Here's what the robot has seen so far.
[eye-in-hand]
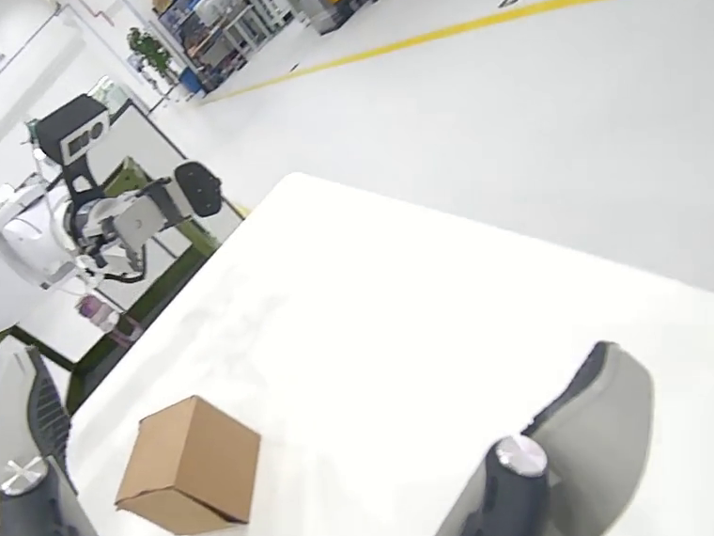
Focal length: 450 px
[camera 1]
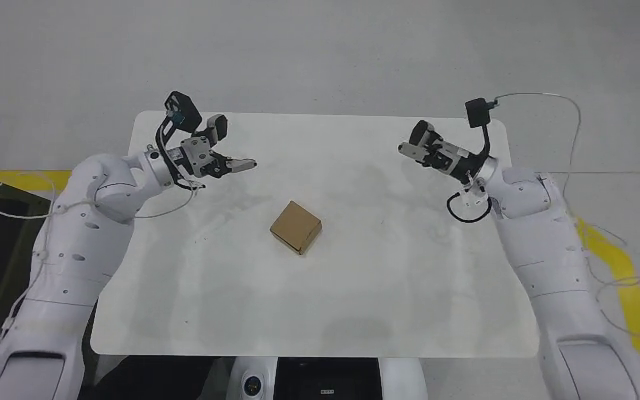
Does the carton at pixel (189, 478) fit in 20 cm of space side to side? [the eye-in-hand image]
Yep
